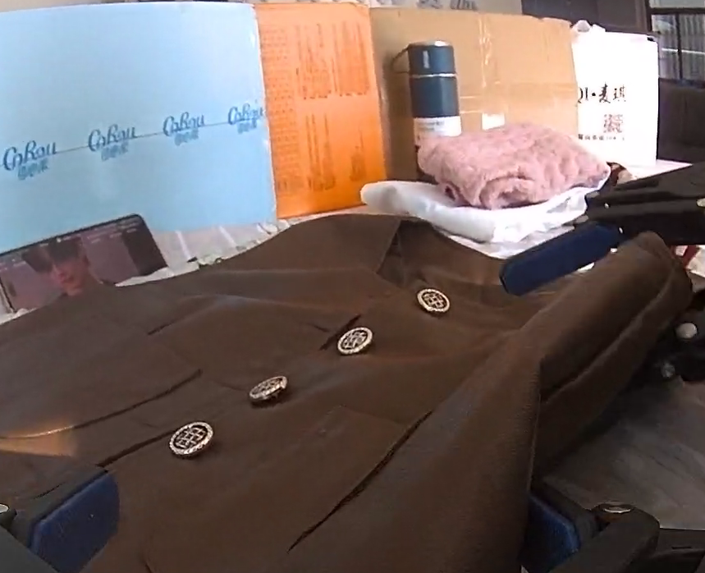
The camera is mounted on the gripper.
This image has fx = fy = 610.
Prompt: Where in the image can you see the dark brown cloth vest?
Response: <303, 416>

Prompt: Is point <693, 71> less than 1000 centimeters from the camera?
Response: yes

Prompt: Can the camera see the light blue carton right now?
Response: yes

